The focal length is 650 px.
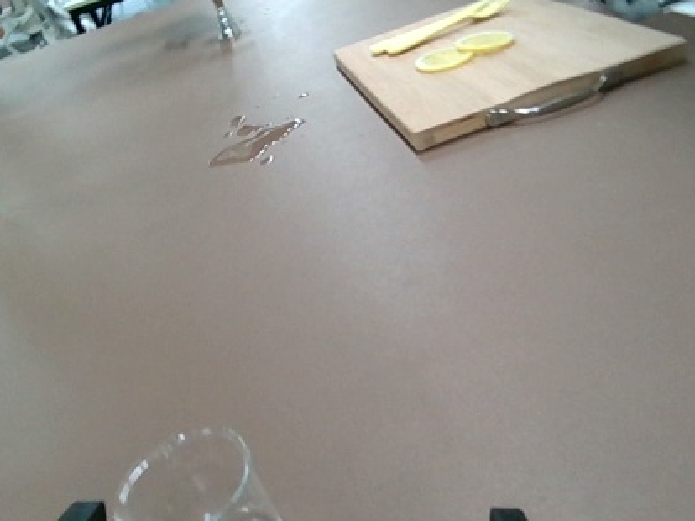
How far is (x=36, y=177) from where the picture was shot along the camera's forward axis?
2.502ft

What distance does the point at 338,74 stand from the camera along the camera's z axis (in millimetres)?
764

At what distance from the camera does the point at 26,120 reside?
3.410ft

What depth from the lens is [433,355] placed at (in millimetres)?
322

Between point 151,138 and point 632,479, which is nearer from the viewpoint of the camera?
point 632,479

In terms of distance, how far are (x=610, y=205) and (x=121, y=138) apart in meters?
0.606

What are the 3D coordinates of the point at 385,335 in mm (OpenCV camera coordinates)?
(20, 40, 345)

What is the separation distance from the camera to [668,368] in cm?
27.4

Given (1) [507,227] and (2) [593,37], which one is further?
(2) [593,37]

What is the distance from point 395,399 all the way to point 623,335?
0.359 ft

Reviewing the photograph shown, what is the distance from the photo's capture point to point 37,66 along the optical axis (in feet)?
4.763

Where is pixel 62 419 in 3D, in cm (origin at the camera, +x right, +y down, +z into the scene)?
(-16.0, 8.9, 36.0)

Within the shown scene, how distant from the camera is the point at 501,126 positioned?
52.4 centimetres

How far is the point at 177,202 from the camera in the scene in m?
0.580

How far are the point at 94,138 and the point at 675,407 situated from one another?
0.762 metres

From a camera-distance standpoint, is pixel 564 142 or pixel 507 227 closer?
pixel 507 227

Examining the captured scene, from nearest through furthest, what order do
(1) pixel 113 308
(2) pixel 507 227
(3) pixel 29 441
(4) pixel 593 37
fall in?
1. (3) pixel 29 441
2. (2) pixel 507 227
3. (1) pixel 113 308
4. (4) pixel 593 37

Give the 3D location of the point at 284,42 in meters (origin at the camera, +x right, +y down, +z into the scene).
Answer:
(-0.094, -0.324, 0.979)

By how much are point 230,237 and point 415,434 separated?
258 millimetres

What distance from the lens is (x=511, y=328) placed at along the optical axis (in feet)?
1.057

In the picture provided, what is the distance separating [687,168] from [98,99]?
877 millimetres

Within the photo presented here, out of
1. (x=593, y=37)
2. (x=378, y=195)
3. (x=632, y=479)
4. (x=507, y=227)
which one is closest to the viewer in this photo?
(x=632, y=479)

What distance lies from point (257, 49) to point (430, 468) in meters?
0.850
